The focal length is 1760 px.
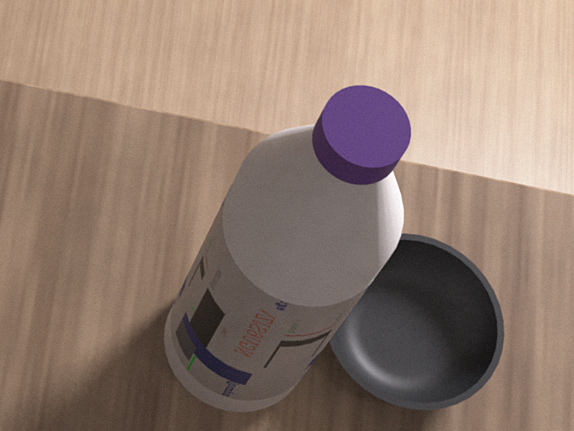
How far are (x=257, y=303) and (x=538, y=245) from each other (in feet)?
0.68

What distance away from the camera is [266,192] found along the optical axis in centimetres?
60.1

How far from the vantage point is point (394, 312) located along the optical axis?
763 millimetres

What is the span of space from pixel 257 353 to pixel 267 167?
9.6cm

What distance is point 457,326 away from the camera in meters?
0.77

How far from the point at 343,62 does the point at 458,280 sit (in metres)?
0.96

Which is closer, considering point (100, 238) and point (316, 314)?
point (316, 314)

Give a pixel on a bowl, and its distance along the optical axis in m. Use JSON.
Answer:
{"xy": [423, 328], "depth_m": 0.763}

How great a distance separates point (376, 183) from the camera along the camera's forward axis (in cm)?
58.6

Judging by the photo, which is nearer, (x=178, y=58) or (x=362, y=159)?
(x=362, y=159)

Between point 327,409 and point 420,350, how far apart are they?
50 mm

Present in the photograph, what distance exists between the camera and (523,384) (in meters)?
0.77

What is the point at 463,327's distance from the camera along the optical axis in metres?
0.77

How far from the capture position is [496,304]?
761 millimetres

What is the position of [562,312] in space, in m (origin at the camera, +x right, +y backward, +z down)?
(0.123, -0.787, 0.043)

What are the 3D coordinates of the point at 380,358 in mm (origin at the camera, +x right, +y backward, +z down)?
(40, -752, 61)

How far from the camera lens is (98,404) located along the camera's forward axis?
2.354 ft
